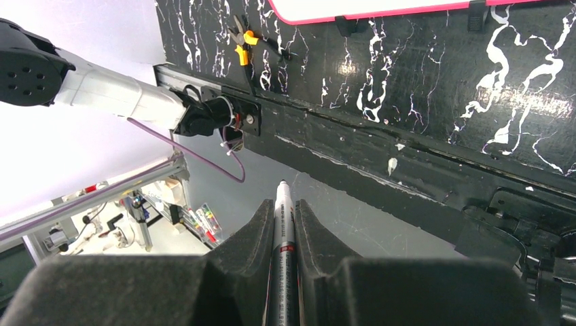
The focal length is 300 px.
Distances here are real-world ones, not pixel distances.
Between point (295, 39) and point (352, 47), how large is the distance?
0.341ft

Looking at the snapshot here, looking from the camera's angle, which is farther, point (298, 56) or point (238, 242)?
point (298, 56)

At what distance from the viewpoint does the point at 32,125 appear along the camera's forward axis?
2.136ft

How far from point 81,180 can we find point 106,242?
0.700 meters

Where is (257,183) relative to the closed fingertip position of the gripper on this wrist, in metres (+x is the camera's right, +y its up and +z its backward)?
(-0.063, -0.023, -0.533)

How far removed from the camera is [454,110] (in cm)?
34.5

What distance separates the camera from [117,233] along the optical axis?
1.359 m

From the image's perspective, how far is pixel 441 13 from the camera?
0.318 meters

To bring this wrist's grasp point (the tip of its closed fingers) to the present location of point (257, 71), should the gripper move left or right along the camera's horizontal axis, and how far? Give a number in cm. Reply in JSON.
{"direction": "left", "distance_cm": 5.1}

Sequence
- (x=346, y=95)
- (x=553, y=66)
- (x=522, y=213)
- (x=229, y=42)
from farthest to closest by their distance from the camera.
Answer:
(x=229, y=42) → (x=346, y=95) → (x=522, y=213) → (x=553, y=66)

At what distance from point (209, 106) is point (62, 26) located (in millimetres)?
381

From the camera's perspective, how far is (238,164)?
710mm

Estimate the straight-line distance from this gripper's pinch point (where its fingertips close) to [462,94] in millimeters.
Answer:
293

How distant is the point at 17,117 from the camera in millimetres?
626

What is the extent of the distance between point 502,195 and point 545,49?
159mm

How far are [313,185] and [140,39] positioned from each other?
595 millimetres

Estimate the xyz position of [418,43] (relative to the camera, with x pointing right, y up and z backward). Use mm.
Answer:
(153, 145, -345)

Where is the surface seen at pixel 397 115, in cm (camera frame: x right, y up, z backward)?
(14.6, 6.8, -39.4)

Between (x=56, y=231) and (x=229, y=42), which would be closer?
(x=229, y=42)

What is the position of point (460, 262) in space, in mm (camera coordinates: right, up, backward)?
(20, -11, -34)

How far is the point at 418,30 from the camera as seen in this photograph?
340mm

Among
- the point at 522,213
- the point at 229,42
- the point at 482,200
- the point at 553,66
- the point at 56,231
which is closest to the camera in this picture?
the point at 553,66

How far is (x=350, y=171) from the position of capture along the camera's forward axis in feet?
1.588

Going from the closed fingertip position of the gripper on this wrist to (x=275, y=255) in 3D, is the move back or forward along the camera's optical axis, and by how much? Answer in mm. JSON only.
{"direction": "back", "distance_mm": 47}

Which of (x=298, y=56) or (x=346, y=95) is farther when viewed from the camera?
(x=298, y=56)

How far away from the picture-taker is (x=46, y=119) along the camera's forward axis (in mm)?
664

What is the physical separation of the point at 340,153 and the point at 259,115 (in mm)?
194
